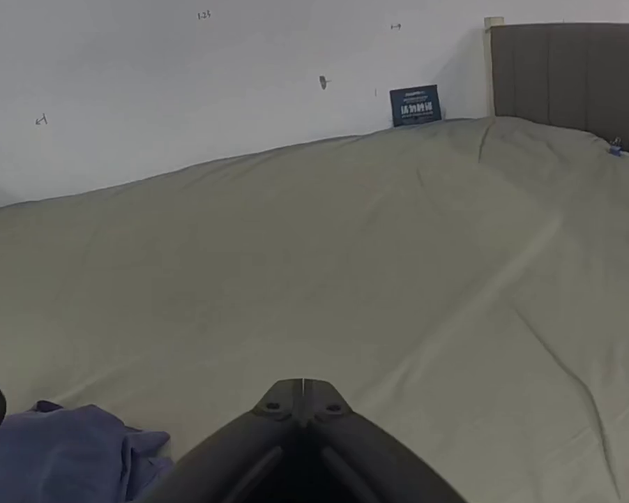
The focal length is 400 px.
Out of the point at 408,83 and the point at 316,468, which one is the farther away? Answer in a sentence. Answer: Given the point at 408,83 and the point at 316,468, the farther one from the lens is the point at 408,83.
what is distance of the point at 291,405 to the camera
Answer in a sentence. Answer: Relative to the camera, the point at 291,405 sits at a depth of 3.7 inches.
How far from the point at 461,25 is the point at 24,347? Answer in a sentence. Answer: From the point at 24,347 to the point at 461,25 it is 58.3 inches.
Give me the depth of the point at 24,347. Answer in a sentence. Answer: Relative to the camera, the point at 24,347 sits at a depth of 17.5 inches.
